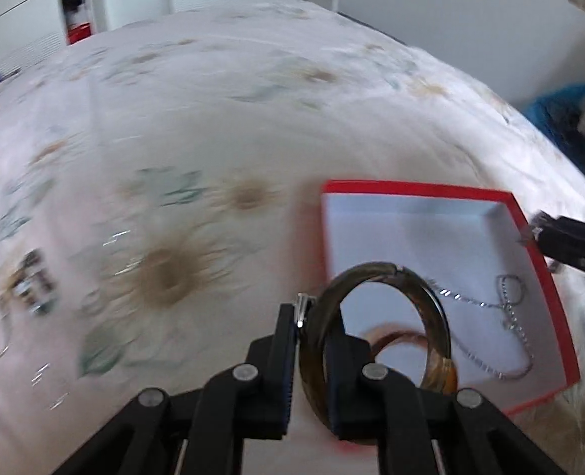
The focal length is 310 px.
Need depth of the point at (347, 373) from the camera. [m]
Roughly 0.079m from the viewpoint.

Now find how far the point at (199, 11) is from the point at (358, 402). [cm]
roughly 118.3cm

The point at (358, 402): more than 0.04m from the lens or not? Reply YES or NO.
YES

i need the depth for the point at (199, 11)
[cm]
Somewhere near 83.3cm.

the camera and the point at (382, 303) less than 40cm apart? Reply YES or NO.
YES

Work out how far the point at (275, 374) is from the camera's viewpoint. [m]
I'd say 0.079m.

